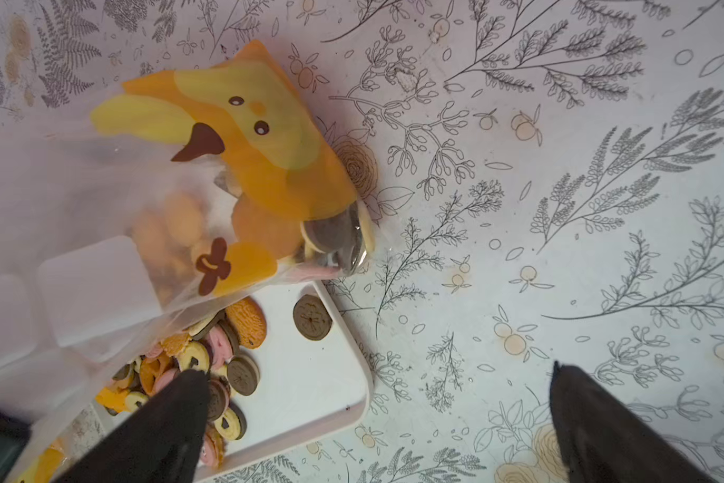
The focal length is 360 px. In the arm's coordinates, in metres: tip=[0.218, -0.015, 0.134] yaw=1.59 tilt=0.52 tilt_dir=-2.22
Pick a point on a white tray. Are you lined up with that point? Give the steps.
White tray: pixel (308, 401)
Where the gripper would land: (469, 250)
Gap right in the picture ≈ -0.122 m
Gap up in the picture ≈ -0.133 m
Picture right, in the arm's axes = (cos(yaw), sin(yaw)) = (cos(1.59), sin(1.59)) = (-0.019, 1.000)
Picture up, in the arm's axes = (-sin(yaw), cos(yaw)) = (-1.000, -0.019)
Move = gap right × picture right + gap up × picture up = -0.122 × (-0.019, 1.000) + (-0.133) × (-1.000, -0.019) = (0.135, -0.119) m
Goal = tip + move = (0.218, -0.015) + (0.135, -0.119) = (0.353, -0.134) m
Distance to move = √(0.135² + (-0.119)²) = 0.180 m
Lined up (within 0.02 m)? 0.180 ≥ 0.02, so no
